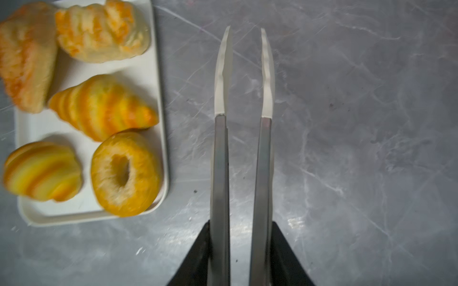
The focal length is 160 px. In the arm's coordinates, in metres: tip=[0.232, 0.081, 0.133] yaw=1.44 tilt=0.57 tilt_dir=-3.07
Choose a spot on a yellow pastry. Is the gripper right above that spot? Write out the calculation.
Yellow pastry: at (104, 33)
Spot straight below the gripper: (237, 230)
Gap right in the picture ≈ -0.176 m
Gap up in the picture ≈ 0.184 m
Picture right, in the arm's axes = (cos(yaw), sin(yaw)) = (cos(1.44), sin(1.44)) = (0.130, 0.991)
Picture up, in the arm's axes = (-sin(yaw), cos(yaw)) = (-0.991, 0.130)
Move = gap right × picture right + gap up × picture up = -0.176 × (0.130, 0.991) + 0.184 × (-0.991, 0.130) = (-0.205, -0.150) m
New position = tip + move = (0.232, 0.081) + (-0.205, -0.150) = (0.027, -0.069) m
Distance to move = √((-0.205)² + (-0.150)²) = 0.254 m
Lined up (within 0.02 m)? 0.254 ≥ 0.02, so no
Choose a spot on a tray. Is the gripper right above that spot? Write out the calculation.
Tray: at (136, 70)
Spot straight below the gripper: (237, 230)
Gap right in the picture ≈ -0.166 m
Gap up in the picture ≈ 0.158 m
Picture right, in the arm's axes = (cos(yaw), sin(yaw)) = (cos(1.44), sin(1.44)) = (0.130, 0.991)
Picture up, in the arm's axes = (-sin(yaw), cos(yaw)) = (-0.991, 0.130)
Move = gap right × picture right + gap up × picture up = -0.166 × (0.130, 0.991) + 0.158 × (-0.991, 0.130) = (-0.178, -0.144) m
New position = tip + move = (0.232, 0.081) + (-0.178, -0.144) = (0.054, -0.063) m
Distance to move = √((-0.178)² + (-0.144)²) = 0.229 m
Lined up (within 0.02 m)? 0.229 ≥ 0.02, so no
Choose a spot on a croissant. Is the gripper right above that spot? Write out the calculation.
Croissant: at (97, 105)
Spot straight below the gripper: (237, 230)
Gap right in the picture ≈ -0.175 m
Gap up in the picture ≈ 0.096 m
Picture right, in the arm's axes = (cos(yaw), sin(yaw)) = (cos(1.44), sin(1.44)) = (0.130, 0.991)
Picture up, in the arm's axes = (-sin(yaw), cos(yaw)) = (-0.991, 0.130)
Move = gap right × picture right + gap up × picture up = -0.175 × (0.130, 0.991) + 0.096 × (-0.991, 0.130) = (-0.118, -0.161) m
New position = tip + move = (0.232, 0.081) + (-0.118, -0.161) = (0.114, -0.080) m
Distance to move = √((-0.118)² + (-0.161)²) = 0.200 m
Lined up (within 0.02 m)? 0.200 ≥ 0.02, so no
